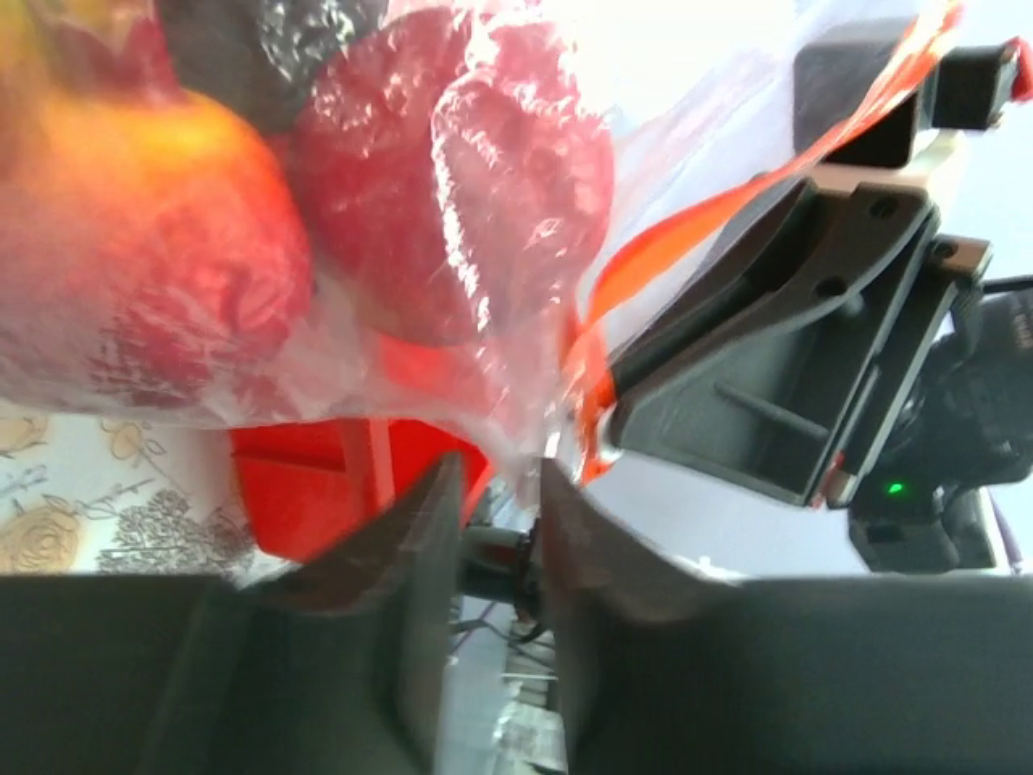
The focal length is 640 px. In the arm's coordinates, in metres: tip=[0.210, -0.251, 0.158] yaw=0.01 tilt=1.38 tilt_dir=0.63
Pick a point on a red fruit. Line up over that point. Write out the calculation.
Red fruit: pixel (454, 173)
Spot straight below the gripper: (30, 424)
Offset right in the picture ~ -0.028 m (measured parallel to the ground, though from here the point appears right of the landing spot)
Offset up in the picture ~ 0.064 m
Picture right, in the arm's axes = (cos(yaw), sin(yaw)) = (cos(0.01), sin(0.01)) = (1.000, 0.010)
Picture up, in the arm's axes = (-sin(yaw), cos(yaw)) = (-0.010, 1.000)
Move = offset right * picture right + offset up * picture up = -0.028 * (1.000, 0.010) + 0.064 * (-0.010, 1.000) = (-0.029, 0.064) m
Goal = tip + move = (0.210, -0.251) + (-0.029, 0.064) = (0.181, -0.187) m
Distance to move = sqrt((-0.029)**2 + 0.064**2) = 0.070 m
Already lined up (within 0.02 m)? 0.070 >= 0.02, so no
